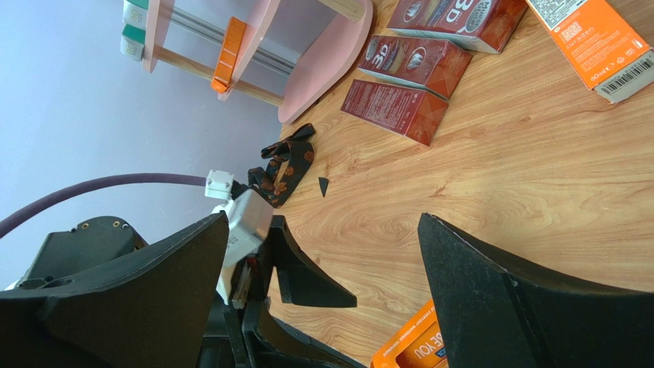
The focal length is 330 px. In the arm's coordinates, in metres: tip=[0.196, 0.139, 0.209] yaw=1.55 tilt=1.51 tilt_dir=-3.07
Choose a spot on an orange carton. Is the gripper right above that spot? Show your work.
Orange carton: pixel (609, 54)
Going straight down, the gripper lands at: (559, 287)
Offset right in the picture ~ 0.099 m
Offset up in the picture ~ 0.127 m
Picture right, in the arm's axes = (cos(yaw), sin(yaw)) = (cos(1.55), sin(1.55)) = (0.021, 1.000)
Picture up, in the arm's axes = (-sin(yaw), cos(yaw)) = (-1.000, 0.021)
Move = offset right * picture right + offset up * picture up = 0.099 * (0.021, 1.000) + 0.127 * (-1.000, 0.021) = (-0.125, 0.102) m
New position = tip + move = (0.196, 0.139) + (-0.125, 0.102) = (0.071, 0.241) m
Length of the move = sqrt((-0.125)**2 + 0.102**2) = 0.161 m
Lined up (within 0.02 m)? 0.161 >= 0.02, so no
